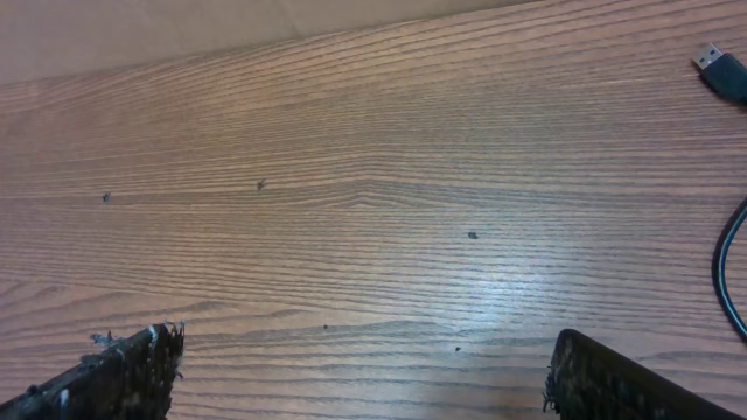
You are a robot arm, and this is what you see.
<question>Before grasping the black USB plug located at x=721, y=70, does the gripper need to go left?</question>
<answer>no</answer>
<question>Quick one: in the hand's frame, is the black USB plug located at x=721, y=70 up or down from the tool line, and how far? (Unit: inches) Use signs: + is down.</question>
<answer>-2.0</answer>
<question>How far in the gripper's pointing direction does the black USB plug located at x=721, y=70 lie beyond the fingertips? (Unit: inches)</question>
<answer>7.2</answer>
